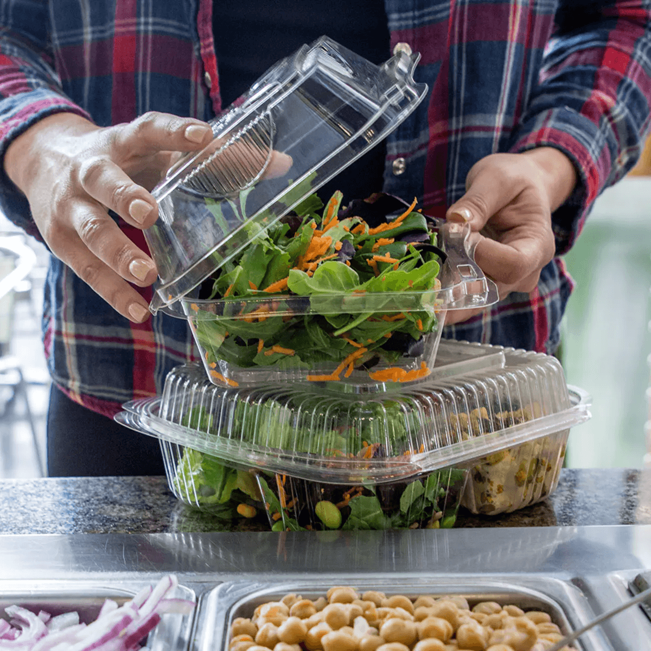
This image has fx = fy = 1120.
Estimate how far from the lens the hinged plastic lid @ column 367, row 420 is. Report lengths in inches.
22.7 in or so.
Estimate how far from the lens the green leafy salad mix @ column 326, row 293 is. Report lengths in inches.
21.9 in or so.
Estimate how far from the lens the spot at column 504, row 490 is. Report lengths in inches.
24.6 in or so.
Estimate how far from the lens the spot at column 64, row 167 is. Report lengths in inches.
24.5 in or so.
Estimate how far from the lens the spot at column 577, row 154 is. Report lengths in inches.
30.1 in or so.
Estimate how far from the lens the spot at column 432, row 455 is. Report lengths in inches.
22.8 in or so.
